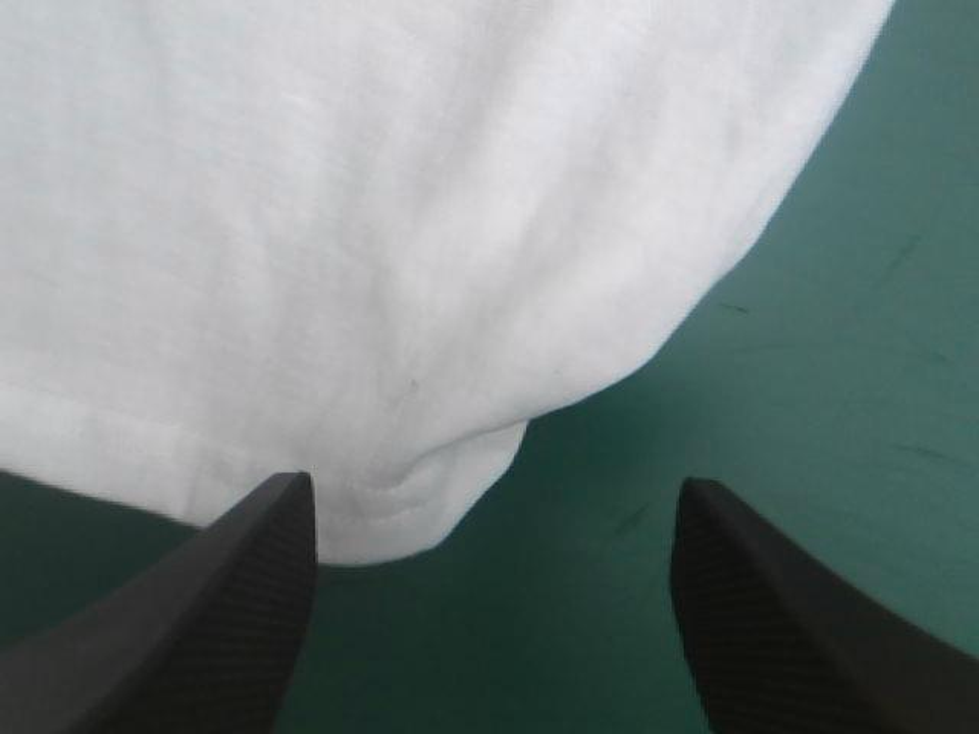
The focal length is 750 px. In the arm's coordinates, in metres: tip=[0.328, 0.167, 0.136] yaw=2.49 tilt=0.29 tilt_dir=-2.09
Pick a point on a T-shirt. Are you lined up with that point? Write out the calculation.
T-shirt: pixel (383, 199)
Spot straight below the gripper: (500, 467)
Offset right in the image ≈ -0.026 m
Offset up in the image ≈ 0.056 m
Image right, in the arm's axes = (cos(yaw), sin(yaw)) = (cos(2.49), sin(2.49)) = (-0.795, 0.606)
Image up, in the arm's axes = (-sin(yaw), cos(yaw)) = (-0.606, -0.795)
Move = offset right * image right + offset up * image up = -0.026 * (-0.795, 0.606) + 0.056 * (-0.606, -0.795) = (-0.013, -0.060) m
Target = tip + move = (0.328, 0.167) + (-0.013, -0.060) = (0.315, 0.107) m
Length of the move = sqrt((-0.013)^2 + (-0.060)^2) = 0.061 m
Lined up (within 0.02 m)? 0.061 >= 0.02, so no
